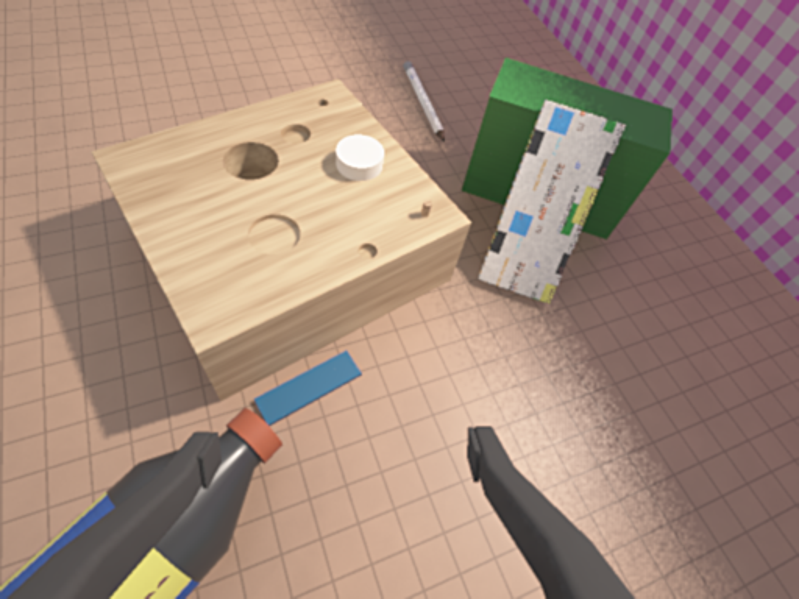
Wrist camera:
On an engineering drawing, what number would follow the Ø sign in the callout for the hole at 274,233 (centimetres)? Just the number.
3.2
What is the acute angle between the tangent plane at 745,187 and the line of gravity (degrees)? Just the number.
0
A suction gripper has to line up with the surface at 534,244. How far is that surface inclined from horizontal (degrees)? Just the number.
49
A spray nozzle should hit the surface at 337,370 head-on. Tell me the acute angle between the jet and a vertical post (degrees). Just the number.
0
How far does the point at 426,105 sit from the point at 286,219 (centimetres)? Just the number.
24.0
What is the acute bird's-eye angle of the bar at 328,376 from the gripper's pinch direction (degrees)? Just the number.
32
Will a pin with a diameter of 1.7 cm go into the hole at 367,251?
no
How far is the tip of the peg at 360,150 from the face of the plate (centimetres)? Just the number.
1.2
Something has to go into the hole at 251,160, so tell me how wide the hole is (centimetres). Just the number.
3.7
